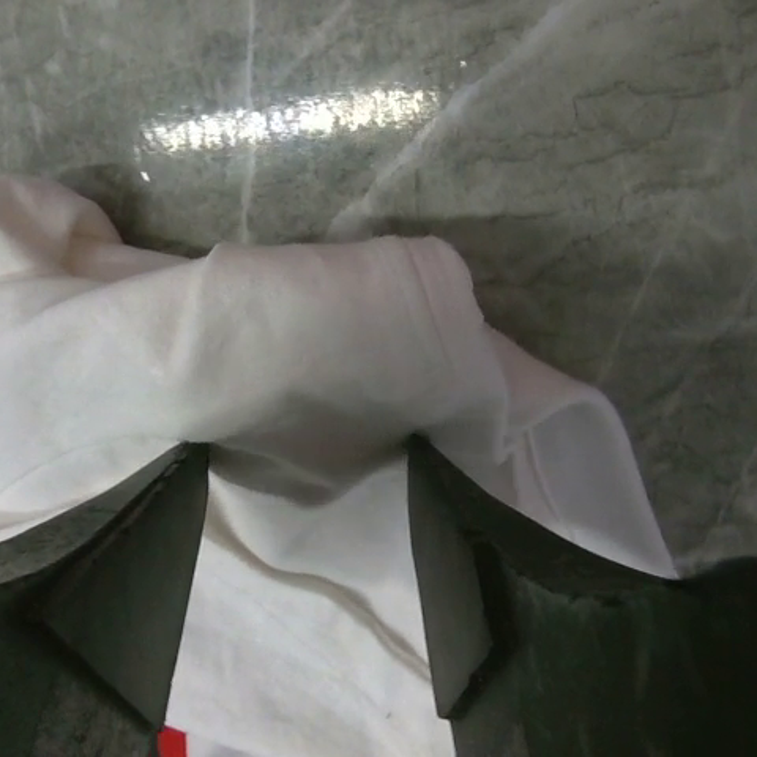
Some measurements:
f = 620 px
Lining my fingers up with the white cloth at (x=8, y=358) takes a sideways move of 7.0 cm left.
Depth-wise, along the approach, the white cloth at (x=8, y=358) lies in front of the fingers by 1.4 cm.
